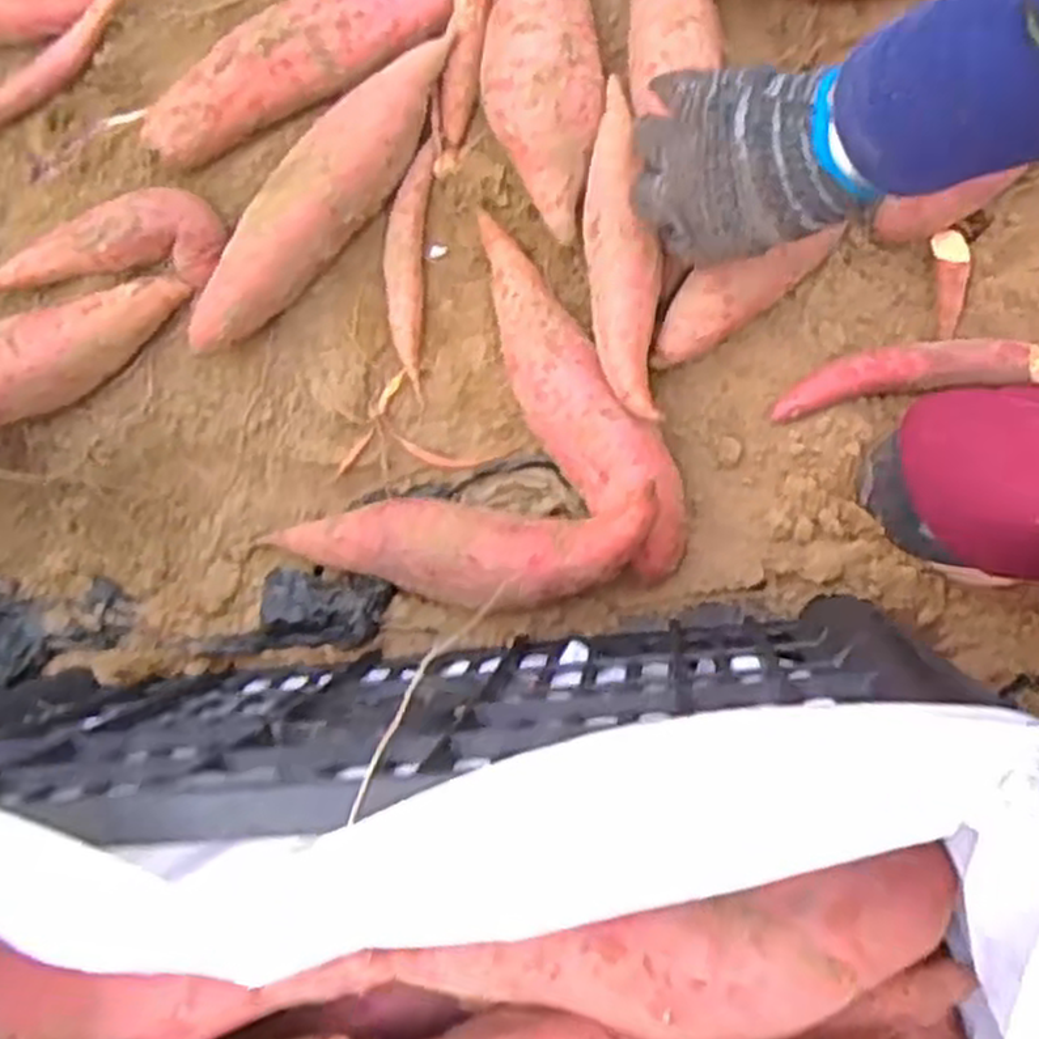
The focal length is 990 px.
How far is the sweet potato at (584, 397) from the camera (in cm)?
57.2
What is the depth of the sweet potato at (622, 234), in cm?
56.3
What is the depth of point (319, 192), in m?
0.578
